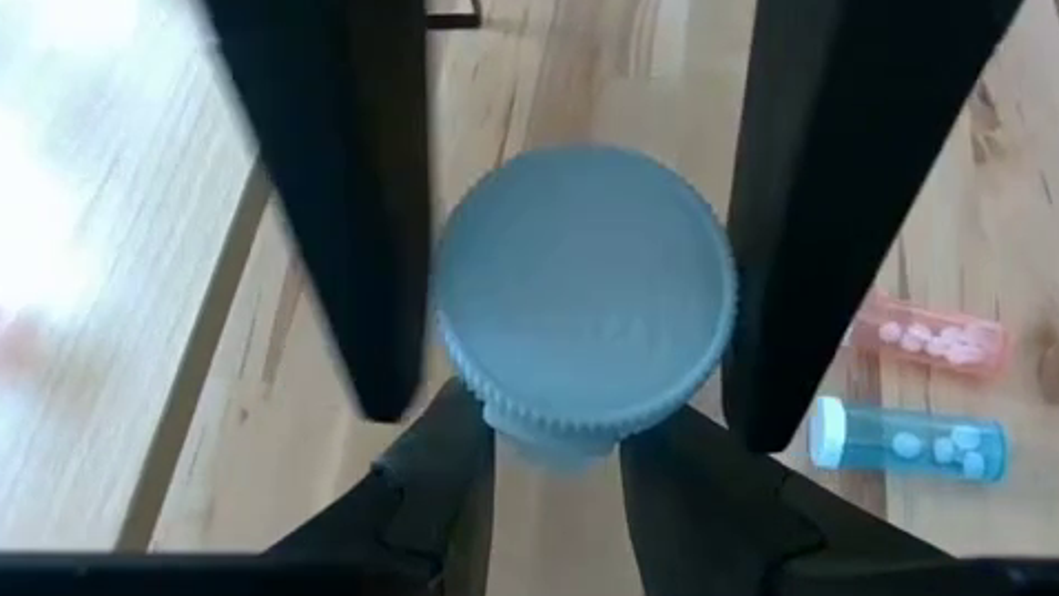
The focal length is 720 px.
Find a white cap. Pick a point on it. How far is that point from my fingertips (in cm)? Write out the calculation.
Where the fingertips would meet: pixel (569, 415), depth ≈ 11.0 cm
White cap: pixel (831, 417), depth ≈ 26.6 cm
Ahead = object depth − fingertip depth = 26.6 − 11.0 = 15.6 cm
Right of the fingertips ≈ 11.2 cm
Down from the fingertips ≈ 2.8 cm
Total distance = √(ahead² + right² + down²) = √(15.6² + 11.2² + 2.8²) = 19.4 cm
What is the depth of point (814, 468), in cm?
27.7
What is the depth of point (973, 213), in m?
0.31
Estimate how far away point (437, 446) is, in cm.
8.0
